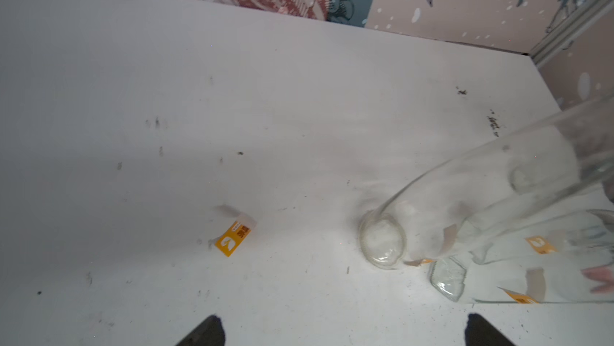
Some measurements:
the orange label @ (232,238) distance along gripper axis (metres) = 0.155
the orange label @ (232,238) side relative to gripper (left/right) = left
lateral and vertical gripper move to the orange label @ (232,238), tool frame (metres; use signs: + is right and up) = [-0.122, -0.083]
